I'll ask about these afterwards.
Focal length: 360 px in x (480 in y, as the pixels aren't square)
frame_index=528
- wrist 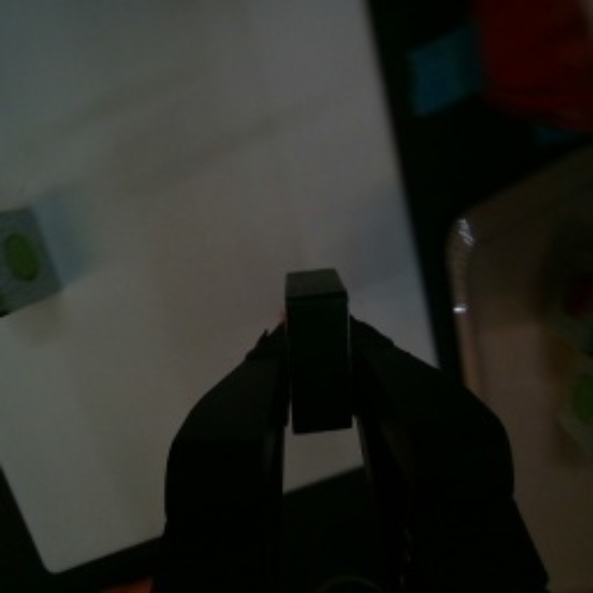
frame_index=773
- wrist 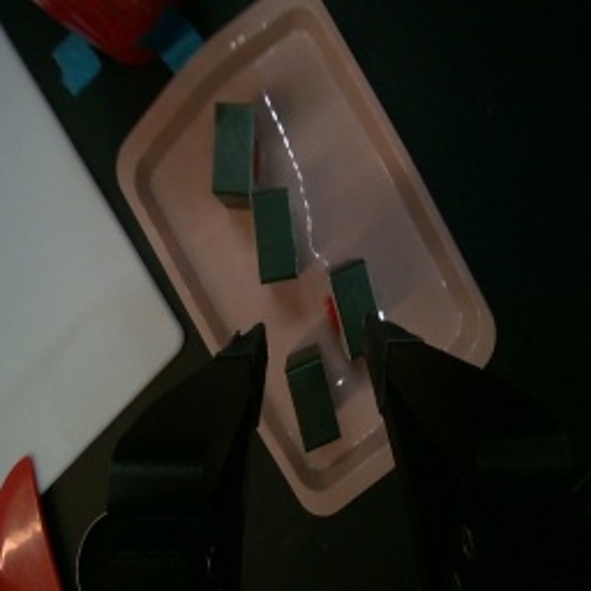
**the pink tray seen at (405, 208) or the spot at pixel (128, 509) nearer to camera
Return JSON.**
{"estimate": "spot at pixel (128, 509)"}

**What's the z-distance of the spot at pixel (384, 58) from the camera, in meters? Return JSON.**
{"estimate_m": 0.225}

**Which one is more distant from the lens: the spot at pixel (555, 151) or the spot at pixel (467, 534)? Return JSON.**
{"estimate": "spot at pixel (555, 151)"}

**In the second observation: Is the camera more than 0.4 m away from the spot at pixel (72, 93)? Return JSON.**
{"estimate": false}

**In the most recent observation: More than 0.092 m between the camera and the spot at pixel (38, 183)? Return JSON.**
{"estimate": true}

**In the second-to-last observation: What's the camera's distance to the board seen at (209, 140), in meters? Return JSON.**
{"estimate_m": 0.186}

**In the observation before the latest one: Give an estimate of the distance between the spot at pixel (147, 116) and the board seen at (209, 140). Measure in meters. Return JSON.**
{"estimate_m": 0.034}

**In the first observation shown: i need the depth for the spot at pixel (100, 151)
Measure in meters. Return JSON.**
{"estimate_m": 0.190}

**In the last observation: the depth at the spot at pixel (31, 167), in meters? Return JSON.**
{"estimate_m": 0.221}

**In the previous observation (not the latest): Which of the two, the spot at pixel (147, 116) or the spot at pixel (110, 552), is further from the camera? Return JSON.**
{"estimate": "spot at pixel (110, 552)"}

